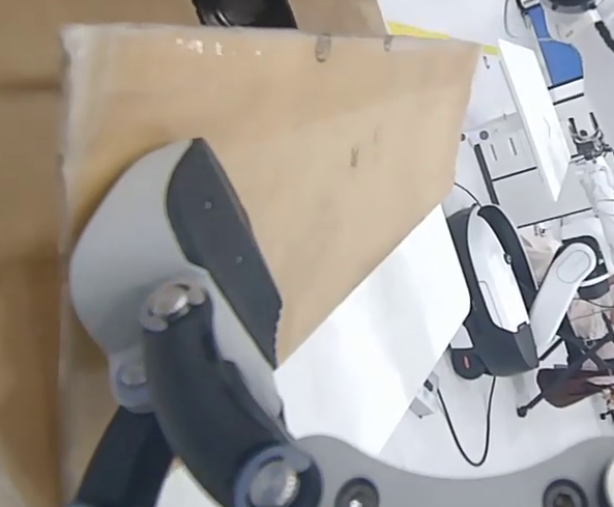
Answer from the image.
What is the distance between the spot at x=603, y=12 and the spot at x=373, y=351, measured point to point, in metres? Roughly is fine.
~0.41 meters
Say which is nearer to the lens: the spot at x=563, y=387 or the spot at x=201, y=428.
the spot at x=201, y=428
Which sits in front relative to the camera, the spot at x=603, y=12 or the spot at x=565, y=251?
the spot at x=603, y=12
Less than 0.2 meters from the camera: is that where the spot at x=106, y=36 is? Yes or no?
yes
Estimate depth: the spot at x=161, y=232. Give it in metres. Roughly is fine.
~0.10 meters
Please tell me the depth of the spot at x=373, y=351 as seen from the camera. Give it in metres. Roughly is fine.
~0.56 meters
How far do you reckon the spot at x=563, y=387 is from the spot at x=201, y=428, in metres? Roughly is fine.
~2.98 meters
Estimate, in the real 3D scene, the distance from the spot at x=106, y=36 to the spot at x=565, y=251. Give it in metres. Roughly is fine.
~2.11 meters
